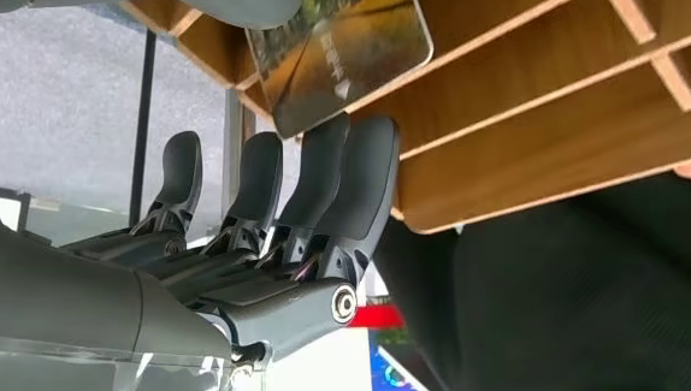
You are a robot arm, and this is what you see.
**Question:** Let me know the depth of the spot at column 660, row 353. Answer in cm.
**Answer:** 54.6

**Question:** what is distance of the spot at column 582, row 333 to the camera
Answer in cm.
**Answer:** 57.6

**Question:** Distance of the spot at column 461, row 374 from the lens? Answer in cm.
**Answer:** 65.5

